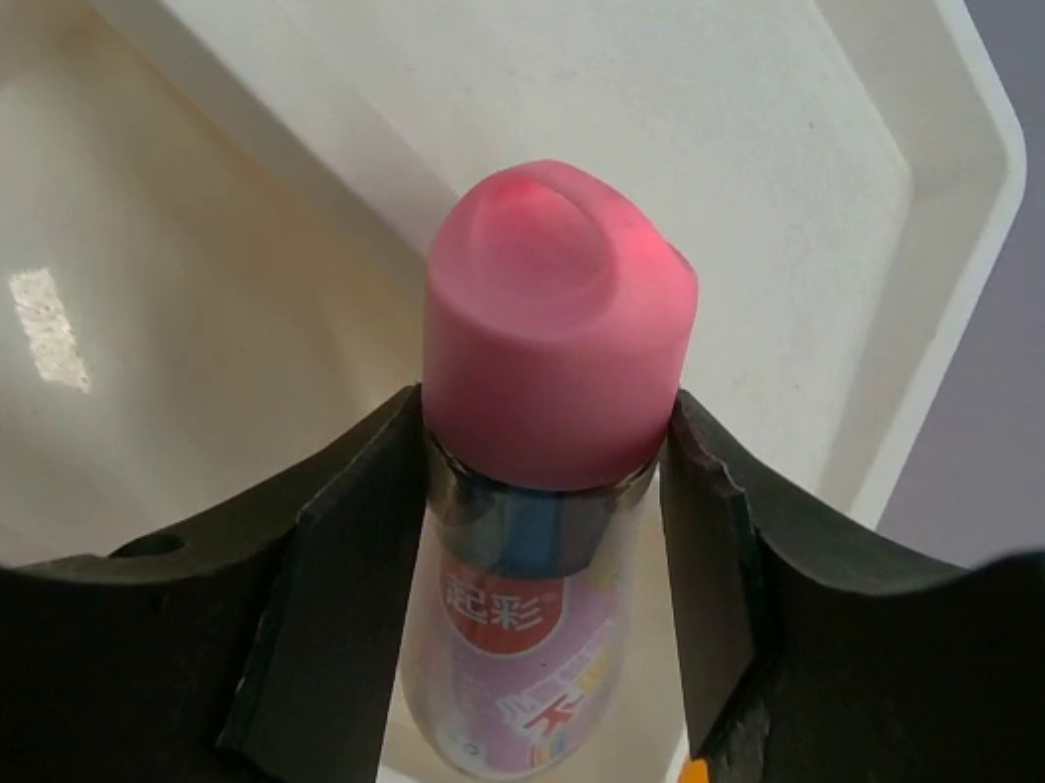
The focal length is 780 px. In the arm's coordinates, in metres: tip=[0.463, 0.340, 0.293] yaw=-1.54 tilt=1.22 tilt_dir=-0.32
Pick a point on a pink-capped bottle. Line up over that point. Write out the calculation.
Pink-capped bottle: pixel (563, 301)
Going straight down, the gripper lands at: (303, 422)
Error right in the picture ≈ -0.025 m, ignoring height (the point only appears right of the landing spot because of the viewpoint)
Error up in the picture ≈ 0.012 m
Picture right, in the arm's axes = (cos(yaw), sin(yaw)) = (cos(-1.54), sin(-1.54)) = (0.031, -1.000)
Picture up, in the arm's axes = (-sin(yaw), cos(yaw)) = (1.000, 0.031)
Move = error right × picture right + error up × picture up = -0.025 × (0.031, -1.000) + 0.012 × (1.000, 0.031) = (0.011, 0.025) m
Goal = tip + move = (0.463, 0.340) + (0.011, 0.025) = (0.474, 0.365) m
Length of the move = √(0.011² + 0.025²) = 0.027 m
Already lined up (within 0.02 m)? 0.027 ≥ 0.02, so no
